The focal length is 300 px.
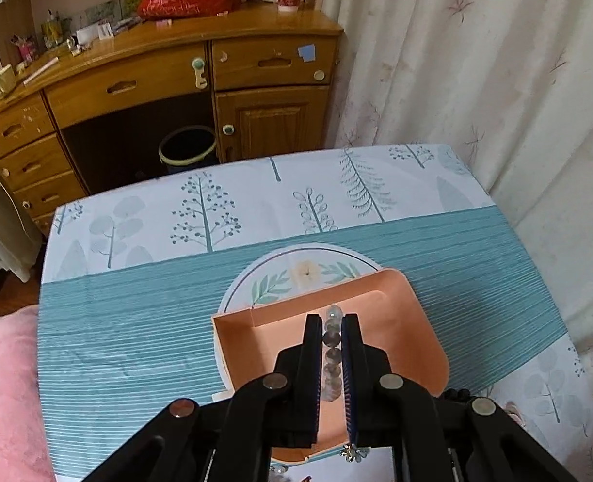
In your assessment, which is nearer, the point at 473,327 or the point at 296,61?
the point at 473,327

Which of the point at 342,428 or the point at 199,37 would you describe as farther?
the point at 199,37

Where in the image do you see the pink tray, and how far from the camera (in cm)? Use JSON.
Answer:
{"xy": [404, 332], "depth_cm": 27.0}

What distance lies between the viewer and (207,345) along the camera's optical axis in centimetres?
26.0

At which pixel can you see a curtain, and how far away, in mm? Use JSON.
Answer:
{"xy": [521, 113], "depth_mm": 303}

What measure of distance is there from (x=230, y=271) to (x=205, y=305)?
44 millimetres

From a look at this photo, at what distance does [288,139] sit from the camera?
0.907 metres

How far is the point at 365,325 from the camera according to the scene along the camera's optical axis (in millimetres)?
278

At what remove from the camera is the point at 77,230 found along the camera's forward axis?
32.1 centimetres

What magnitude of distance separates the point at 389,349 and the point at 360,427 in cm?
22.2

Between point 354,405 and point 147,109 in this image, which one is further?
point 147,109

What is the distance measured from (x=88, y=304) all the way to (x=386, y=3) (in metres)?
0.714

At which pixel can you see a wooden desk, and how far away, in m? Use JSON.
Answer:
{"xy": [157, 65], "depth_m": 0.595}

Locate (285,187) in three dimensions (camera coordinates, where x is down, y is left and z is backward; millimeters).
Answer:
(-67, 15, -375)

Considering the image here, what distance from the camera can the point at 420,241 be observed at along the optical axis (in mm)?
341

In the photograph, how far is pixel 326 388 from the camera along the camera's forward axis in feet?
0.395

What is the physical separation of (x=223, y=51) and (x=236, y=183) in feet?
1.566

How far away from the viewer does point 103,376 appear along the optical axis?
0.752 ft

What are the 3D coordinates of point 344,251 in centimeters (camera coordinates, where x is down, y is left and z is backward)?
(1.2, -5.2, -32.6)

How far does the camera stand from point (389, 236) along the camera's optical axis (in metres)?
0.343
